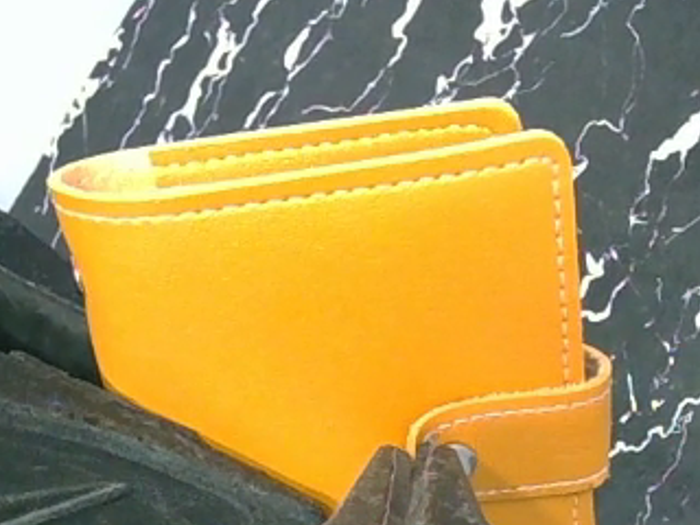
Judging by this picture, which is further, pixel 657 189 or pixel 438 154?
pixel 657 189

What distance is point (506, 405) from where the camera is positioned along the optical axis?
14.3 cm

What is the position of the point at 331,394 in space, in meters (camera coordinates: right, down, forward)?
(-0.003, 0.021, 0.148)

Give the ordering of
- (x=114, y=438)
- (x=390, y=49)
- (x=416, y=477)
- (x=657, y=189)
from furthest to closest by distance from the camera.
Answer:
1. (x=390, y=49)
2. (x=657, y=189)
3. (x=114, y=438)
4. (x=416, y=477)

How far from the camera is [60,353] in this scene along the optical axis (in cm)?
16.7

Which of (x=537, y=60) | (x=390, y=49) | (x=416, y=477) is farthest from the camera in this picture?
(x=390, y=49)

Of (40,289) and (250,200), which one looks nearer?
(250,200)

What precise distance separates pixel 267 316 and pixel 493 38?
1.264 feet

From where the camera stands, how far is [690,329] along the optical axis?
400 millimetres

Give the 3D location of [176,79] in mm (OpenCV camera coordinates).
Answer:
(-106, -113, 623)

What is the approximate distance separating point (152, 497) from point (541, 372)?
0.065 metres

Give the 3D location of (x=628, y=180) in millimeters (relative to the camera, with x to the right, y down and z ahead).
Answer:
(130, -38, 434)

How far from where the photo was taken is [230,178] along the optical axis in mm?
143

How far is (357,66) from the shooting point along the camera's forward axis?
0.542 m

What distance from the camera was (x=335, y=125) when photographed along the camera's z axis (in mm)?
148

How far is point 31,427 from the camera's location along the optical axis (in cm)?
14.5

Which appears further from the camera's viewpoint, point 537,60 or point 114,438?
point 537,60

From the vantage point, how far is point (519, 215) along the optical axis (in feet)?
0.435

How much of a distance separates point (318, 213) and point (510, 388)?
4.0cm

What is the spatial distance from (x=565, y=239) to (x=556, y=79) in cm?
35.4

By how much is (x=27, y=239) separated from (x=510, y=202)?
3.55 inches

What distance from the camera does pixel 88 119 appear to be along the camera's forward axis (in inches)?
26.06

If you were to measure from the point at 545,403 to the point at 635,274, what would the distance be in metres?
0.297
